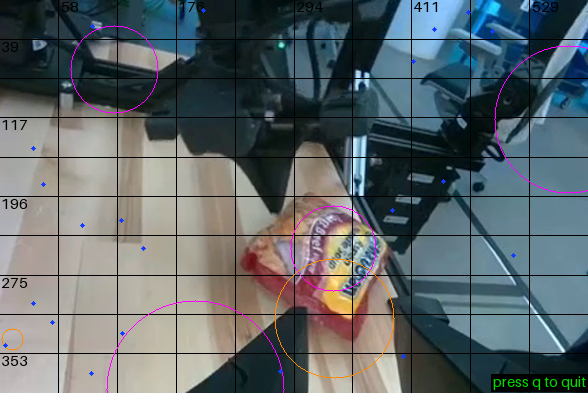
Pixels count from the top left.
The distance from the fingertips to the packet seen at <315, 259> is two hundred fifty-two millimetres.
